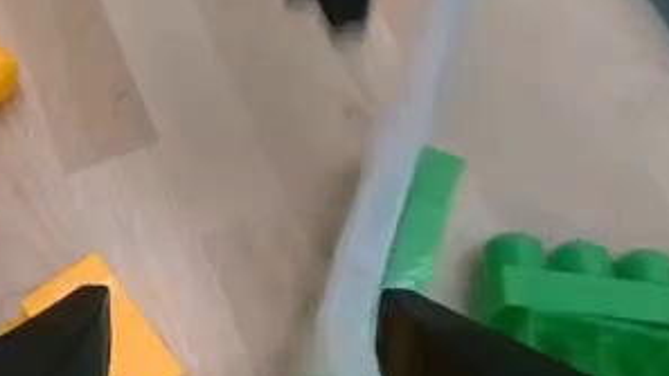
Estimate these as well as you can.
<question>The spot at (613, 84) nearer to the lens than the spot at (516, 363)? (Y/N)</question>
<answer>N</answer>
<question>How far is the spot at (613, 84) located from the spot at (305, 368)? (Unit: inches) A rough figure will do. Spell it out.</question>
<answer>nine inches</answer>
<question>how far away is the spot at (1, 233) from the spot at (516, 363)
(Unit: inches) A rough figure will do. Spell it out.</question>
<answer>eleven inches</answer>
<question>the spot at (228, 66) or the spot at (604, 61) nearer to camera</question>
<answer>the spot at (228, 66)</answer>
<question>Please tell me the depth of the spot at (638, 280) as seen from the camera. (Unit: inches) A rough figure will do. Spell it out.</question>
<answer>fourteen inches</answer>
